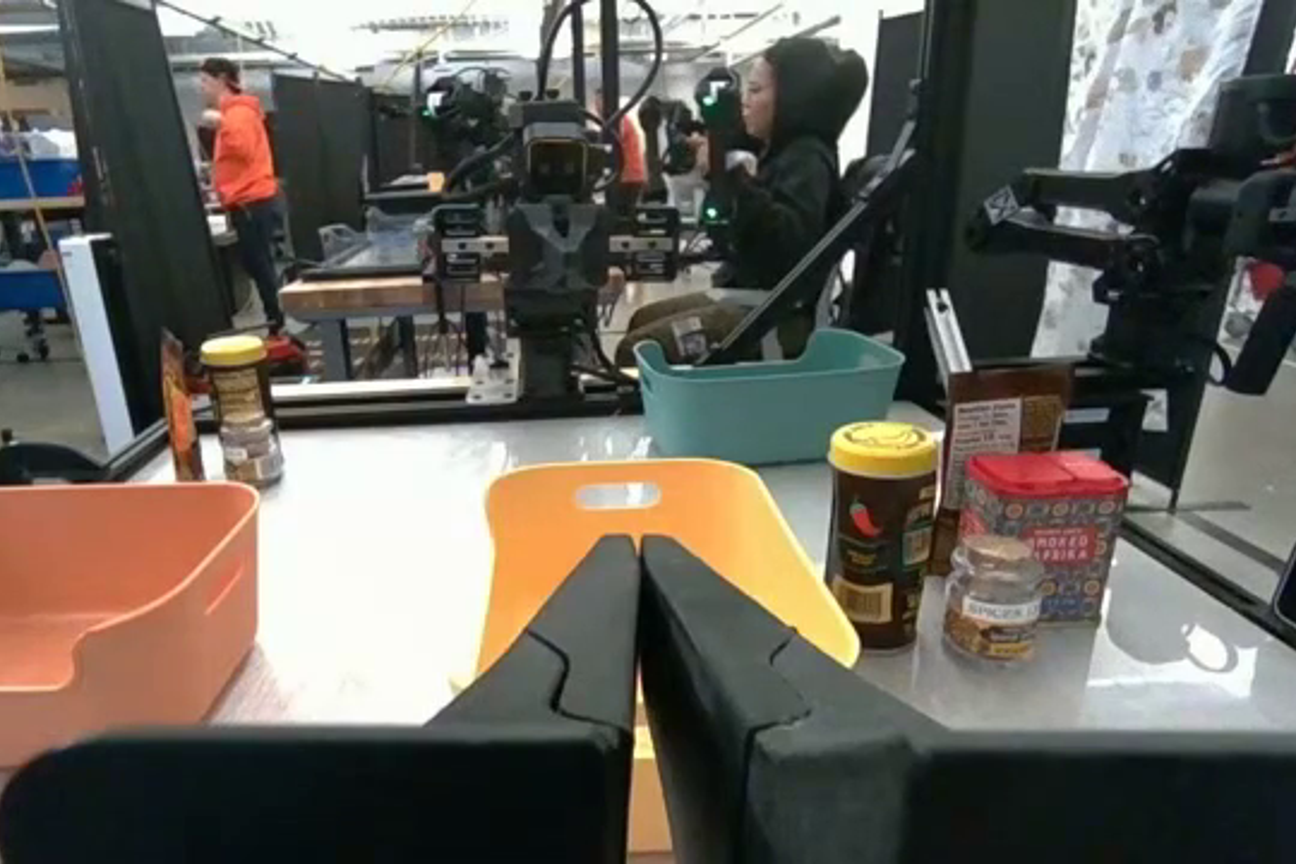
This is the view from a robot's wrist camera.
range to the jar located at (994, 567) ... 36.0 cm
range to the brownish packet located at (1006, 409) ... 42.0 cm
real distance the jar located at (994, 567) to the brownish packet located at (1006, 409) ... 10.5 cm
